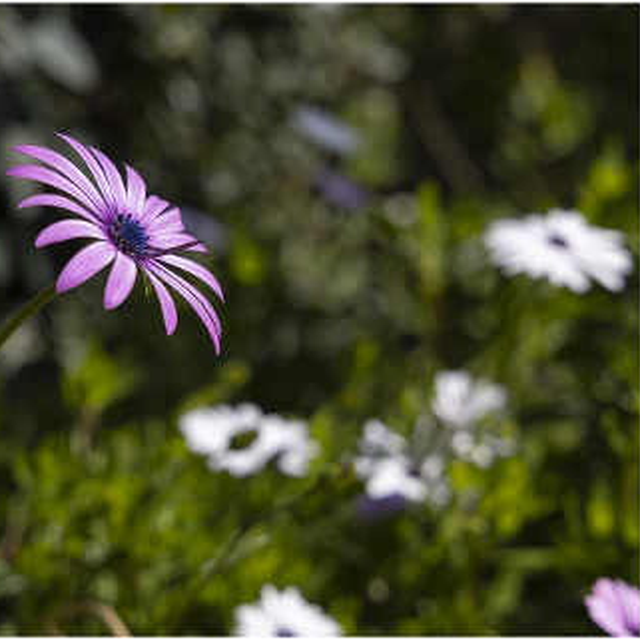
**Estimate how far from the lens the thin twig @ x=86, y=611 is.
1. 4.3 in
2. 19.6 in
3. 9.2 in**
2.

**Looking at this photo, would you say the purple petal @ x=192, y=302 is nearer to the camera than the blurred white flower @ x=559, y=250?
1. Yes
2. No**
1.

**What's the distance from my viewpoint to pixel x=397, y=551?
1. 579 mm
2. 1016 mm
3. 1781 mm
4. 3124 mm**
1.

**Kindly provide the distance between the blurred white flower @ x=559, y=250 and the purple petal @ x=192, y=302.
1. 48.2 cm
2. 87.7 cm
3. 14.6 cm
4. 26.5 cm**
4.

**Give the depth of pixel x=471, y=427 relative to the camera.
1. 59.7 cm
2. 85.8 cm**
1.

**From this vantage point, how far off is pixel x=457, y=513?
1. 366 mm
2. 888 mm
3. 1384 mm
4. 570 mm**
4.

